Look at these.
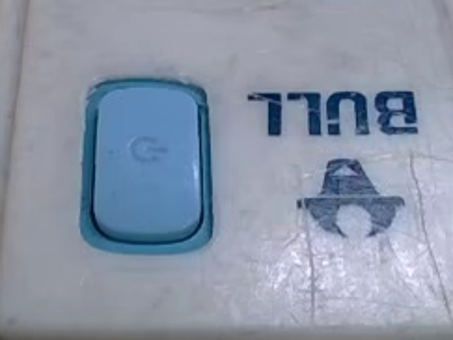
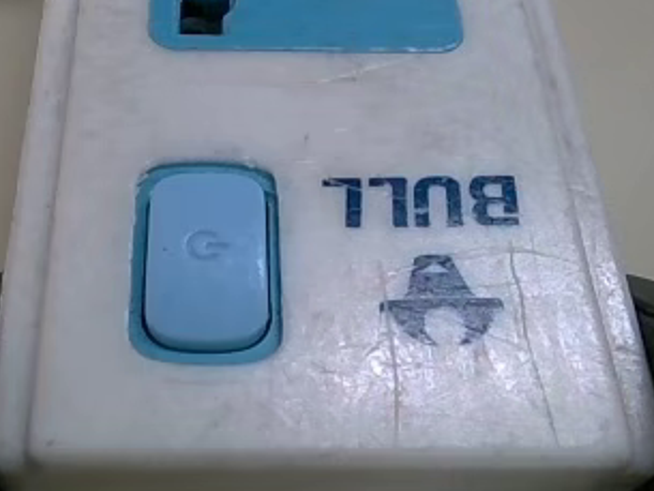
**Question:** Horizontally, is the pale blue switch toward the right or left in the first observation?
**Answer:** left

